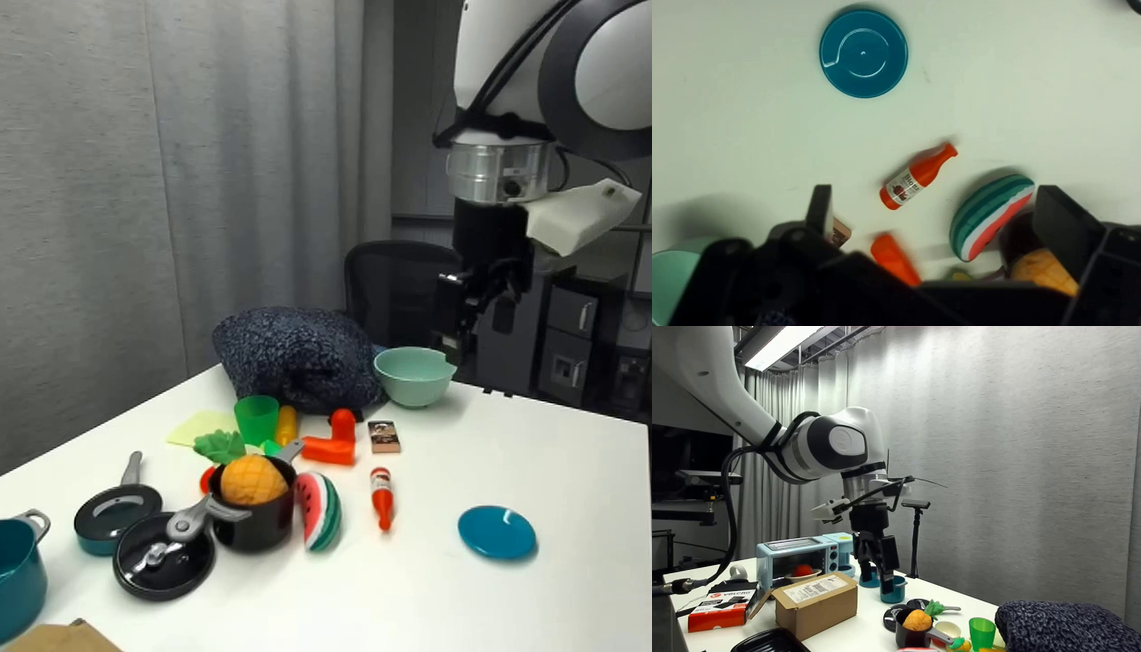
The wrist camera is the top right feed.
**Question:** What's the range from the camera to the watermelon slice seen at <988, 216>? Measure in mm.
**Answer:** 450 mm

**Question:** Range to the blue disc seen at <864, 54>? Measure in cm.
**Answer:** 42.8 cm

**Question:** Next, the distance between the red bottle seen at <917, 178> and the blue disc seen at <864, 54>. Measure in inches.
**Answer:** 6.2 in

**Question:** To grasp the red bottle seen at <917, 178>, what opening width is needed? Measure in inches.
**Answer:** 1.3 in

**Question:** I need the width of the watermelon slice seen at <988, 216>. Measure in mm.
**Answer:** 52 mm

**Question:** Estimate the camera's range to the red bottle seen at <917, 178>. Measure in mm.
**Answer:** 451 mm

